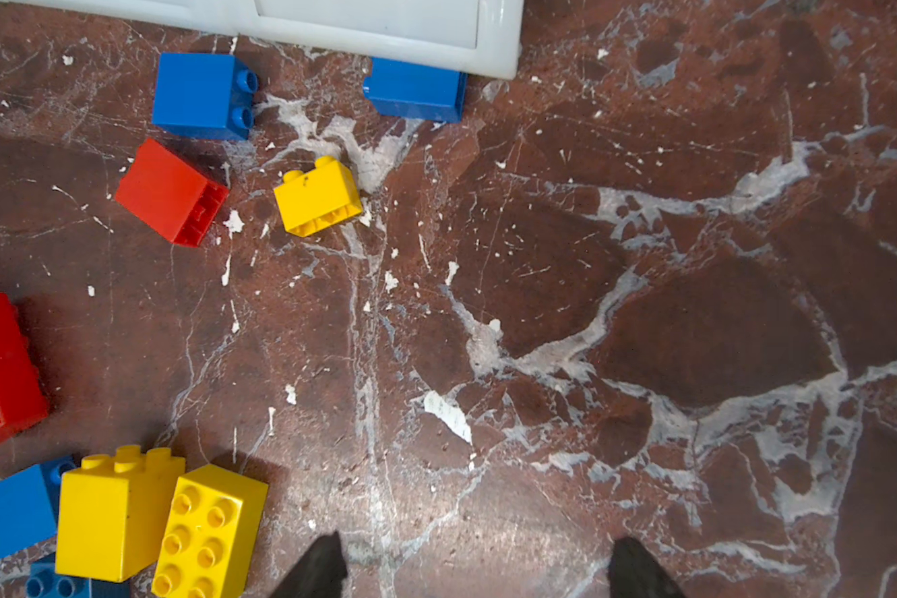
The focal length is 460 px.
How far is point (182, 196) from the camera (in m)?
0.206
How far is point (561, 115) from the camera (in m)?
0.199
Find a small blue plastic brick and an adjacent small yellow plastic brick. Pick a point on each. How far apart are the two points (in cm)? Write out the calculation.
Small blue plastic brick: pixel (205, 87), depth ≈ 20.7 cm
Adjacent small yellow plastic brick: pixel (219, 500), depth ≈ 19.3 cm
Difference across the image ≈ 17.0 cm
Depth difference = 20.7 - 19.3 = 1.4 cm
Distance = √(difference across the image² + depth difference²) = √(17.0² + 1.4²) = 17.1 cm
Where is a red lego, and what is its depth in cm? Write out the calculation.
Position in the image: (165, 194)
Edges: (149, 225), (189, 165)
Span in the image = √((189 - 149)² + (225 - 165)²) = 72 px
Physical span ≈ 3.2 cm
Depth = focal length × physical span / span in the image = 460 × 3.2 / 72 = 20.4 cm
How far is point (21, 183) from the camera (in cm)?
23.8
